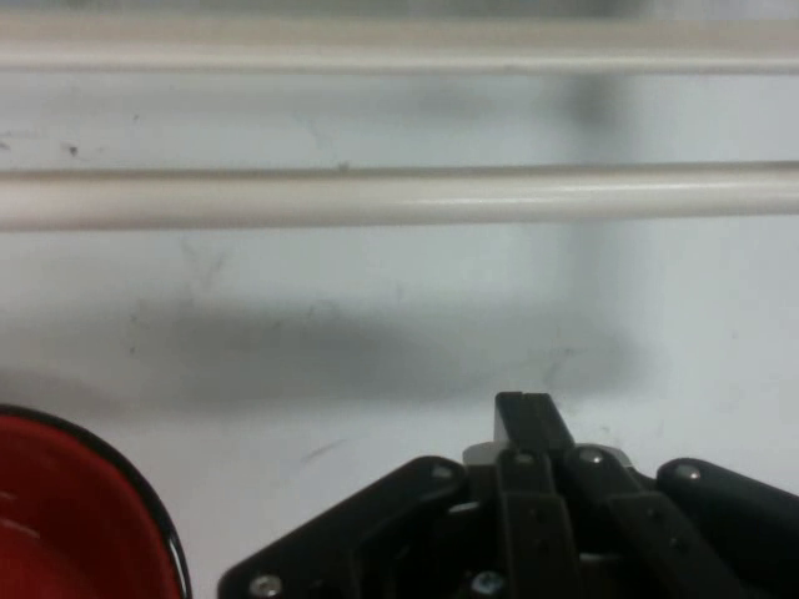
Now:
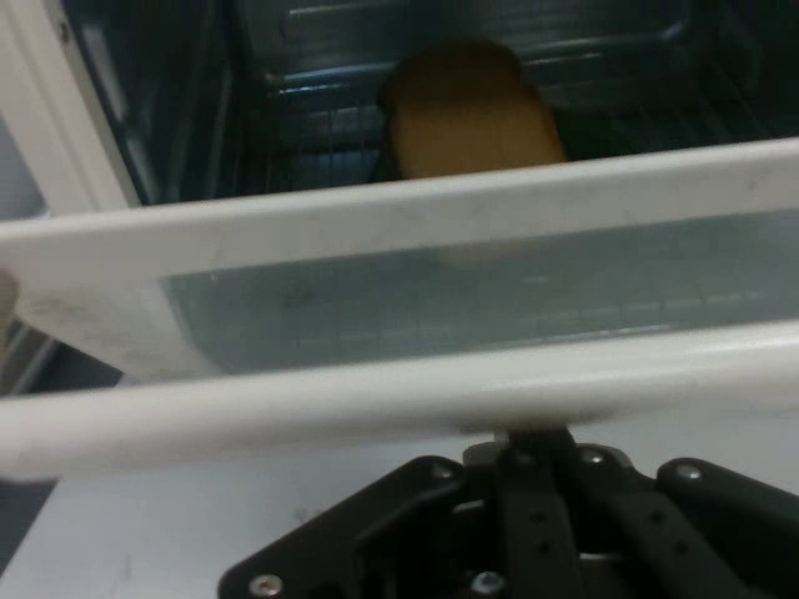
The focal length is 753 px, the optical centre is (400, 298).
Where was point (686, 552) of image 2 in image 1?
on the gripper
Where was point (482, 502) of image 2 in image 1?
moved
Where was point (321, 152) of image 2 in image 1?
out of view
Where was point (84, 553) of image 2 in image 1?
out of view
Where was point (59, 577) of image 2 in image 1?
out of view
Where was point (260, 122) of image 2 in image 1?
out of view
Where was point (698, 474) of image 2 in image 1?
on the gripper
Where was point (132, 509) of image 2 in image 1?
out of view
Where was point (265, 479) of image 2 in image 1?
out of view
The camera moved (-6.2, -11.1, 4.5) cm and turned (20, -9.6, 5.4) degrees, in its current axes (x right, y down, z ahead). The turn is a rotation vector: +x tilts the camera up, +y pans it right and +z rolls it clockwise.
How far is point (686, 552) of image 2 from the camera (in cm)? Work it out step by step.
Match in image 1: it moves with the camera, so can't triangulate
Estimated depth ≈ 10.2 cm
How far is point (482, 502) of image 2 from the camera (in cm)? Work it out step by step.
Match in image 1: it moved, so can't triangulate
Estimated depth ≈ 13.1 cm
